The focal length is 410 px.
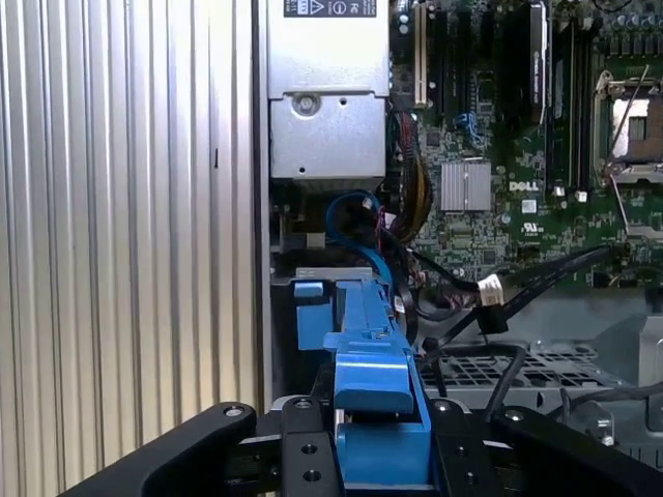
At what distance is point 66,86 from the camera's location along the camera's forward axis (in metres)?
0.388

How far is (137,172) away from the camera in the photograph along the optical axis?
0.391 metres

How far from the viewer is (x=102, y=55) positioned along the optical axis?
38.5 centimetres

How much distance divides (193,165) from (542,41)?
307 mm

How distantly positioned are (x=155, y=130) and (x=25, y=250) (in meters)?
0.175

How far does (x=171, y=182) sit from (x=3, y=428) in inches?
11.79

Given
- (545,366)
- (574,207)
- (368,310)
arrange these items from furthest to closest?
(574,207)
(545,366)
(368,310)

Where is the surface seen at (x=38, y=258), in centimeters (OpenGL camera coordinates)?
(-28.7, -0.5, -39.7)

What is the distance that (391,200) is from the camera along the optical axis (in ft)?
1.119

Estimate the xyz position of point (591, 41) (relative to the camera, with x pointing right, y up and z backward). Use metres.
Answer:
(0.223, 0.182, -0.349)

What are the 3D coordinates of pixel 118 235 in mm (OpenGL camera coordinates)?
(-207, 17, -394)

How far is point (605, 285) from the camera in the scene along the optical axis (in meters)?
0.363

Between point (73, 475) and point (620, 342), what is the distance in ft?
1.687

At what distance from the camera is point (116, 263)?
0.396 metres

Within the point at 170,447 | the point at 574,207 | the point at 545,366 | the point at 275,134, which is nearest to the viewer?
the point at 170,447

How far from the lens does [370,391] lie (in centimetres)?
10.4

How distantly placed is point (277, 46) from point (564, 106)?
0.841ft

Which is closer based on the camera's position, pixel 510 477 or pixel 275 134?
pixel 510 477

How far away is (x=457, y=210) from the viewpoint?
364 mm

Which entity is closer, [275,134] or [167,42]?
[275,134]

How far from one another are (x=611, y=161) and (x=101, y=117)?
0.473 m

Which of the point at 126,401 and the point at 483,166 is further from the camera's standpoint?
the point at 126,401

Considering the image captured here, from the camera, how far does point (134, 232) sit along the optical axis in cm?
39.4
